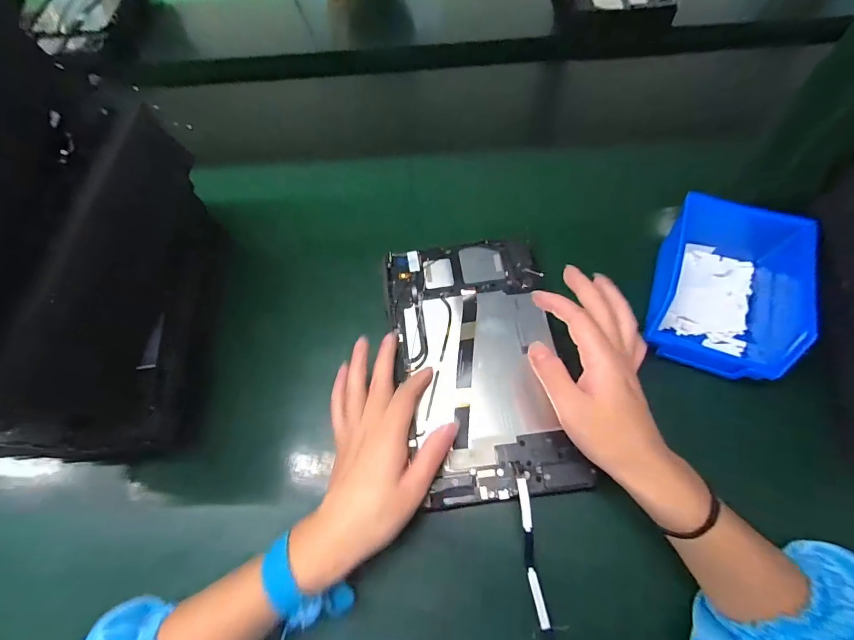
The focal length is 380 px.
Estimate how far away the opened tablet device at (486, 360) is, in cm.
34.4
